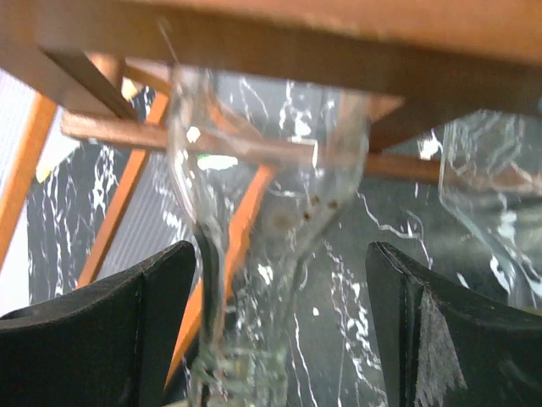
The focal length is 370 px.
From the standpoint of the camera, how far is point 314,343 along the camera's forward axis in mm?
255

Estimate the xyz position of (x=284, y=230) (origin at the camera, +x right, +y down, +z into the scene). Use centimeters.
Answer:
(0.4, 0.7, 9.4)

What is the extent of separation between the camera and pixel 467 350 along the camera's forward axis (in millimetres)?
61

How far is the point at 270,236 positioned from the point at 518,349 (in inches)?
2.36

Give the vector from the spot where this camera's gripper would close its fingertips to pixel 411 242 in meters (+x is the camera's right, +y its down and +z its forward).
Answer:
(0.081, 0.005, 0.067)

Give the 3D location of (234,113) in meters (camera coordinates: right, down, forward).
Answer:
(-0.009, -0.021, 0.088)

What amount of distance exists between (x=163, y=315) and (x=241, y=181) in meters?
0.06

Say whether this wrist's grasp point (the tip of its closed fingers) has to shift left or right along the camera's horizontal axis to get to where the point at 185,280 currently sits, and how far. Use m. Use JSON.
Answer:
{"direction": "left", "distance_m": 0.036}

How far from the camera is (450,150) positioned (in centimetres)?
13.7

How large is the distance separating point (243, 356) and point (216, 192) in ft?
0.15

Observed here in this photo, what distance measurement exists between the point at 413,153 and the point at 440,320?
166mm

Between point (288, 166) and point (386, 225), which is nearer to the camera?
point (288, 166)

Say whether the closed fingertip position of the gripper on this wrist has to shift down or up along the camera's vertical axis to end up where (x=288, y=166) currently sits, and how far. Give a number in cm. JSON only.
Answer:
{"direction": "up", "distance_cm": 2.8}

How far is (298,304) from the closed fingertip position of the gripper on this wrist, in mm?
130

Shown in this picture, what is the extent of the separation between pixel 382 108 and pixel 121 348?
8.9cm

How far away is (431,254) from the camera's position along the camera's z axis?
0.683ft

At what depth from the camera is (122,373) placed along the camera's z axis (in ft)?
0.30

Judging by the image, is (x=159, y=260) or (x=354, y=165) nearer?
(x=354, y=165)

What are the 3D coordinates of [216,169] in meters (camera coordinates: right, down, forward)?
(-0.013, -0.008, 0.092)

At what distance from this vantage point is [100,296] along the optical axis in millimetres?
88

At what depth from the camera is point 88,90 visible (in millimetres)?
115

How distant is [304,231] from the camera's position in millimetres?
95

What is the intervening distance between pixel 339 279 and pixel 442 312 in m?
0.18

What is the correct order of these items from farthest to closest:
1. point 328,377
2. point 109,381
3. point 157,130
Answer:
point 328,377
point 157,130
point 109,381

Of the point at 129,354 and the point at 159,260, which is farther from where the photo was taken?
the point at 159,260

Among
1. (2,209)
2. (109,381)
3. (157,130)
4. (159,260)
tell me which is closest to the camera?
(109,381)

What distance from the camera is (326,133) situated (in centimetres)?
8.9
